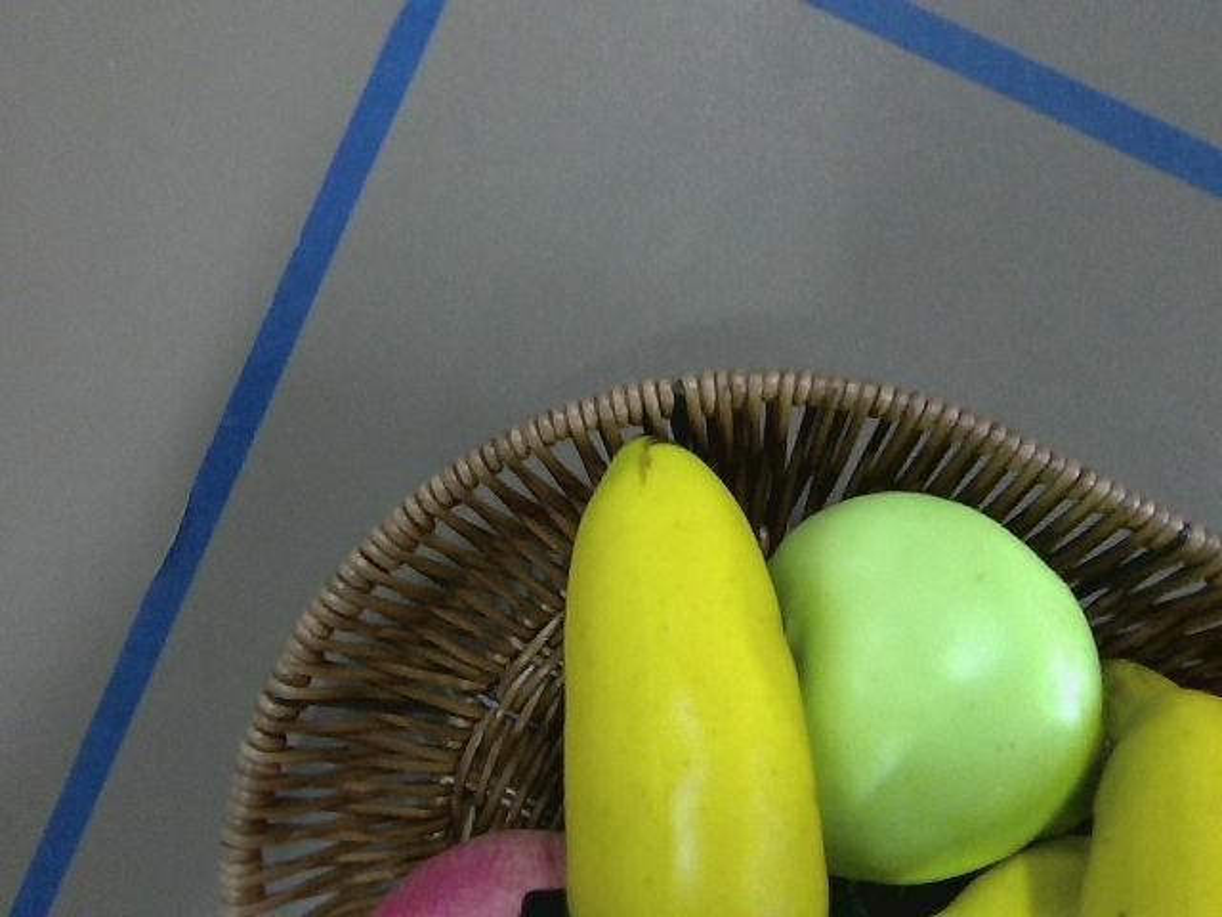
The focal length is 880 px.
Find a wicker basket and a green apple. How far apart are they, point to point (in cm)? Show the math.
Wicker basket: at (382, 650), depth ≈ 20.3 cm
Green apple: at (936, 677), depth ≈ 14.7 cm
Offset across the image ≈ 10.7 cm
Depth offset = 20.3 - 14.7 = 5.6 cm
Total distance = √(offset across the image² + depth offset²) = √(10.7² + 5.6²) = 12.1 cm
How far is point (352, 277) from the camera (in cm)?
22.9
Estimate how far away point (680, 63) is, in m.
0.220
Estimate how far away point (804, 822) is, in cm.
12.8
